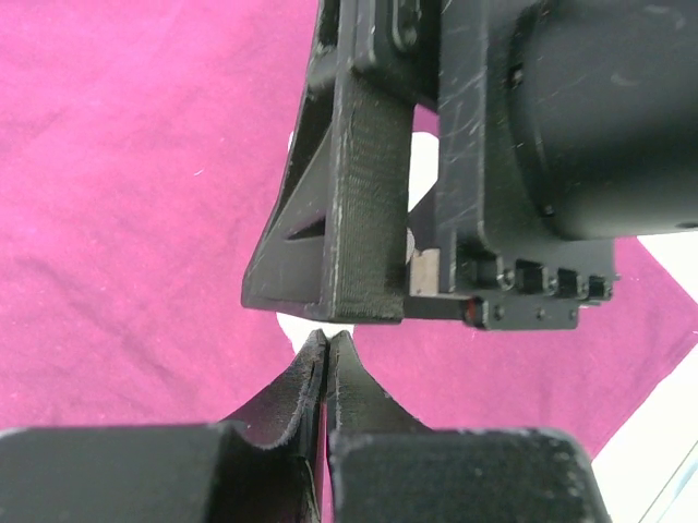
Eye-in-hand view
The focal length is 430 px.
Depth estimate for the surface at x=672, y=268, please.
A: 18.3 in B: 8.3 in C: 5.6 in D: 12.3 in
D
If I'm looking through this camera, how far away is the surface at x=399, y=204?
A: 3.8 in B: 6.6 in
A
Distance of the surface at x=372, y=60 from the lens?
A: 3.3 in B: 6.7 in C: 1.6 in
A
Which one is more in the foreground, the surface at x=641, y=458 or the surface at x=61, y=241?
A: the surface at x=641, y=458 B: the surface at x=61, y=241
B
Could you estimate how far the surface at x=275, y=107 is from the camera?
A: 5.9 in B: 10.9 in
B
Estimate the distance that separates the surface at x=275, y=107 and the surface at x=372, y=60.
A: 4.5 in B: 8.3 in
B
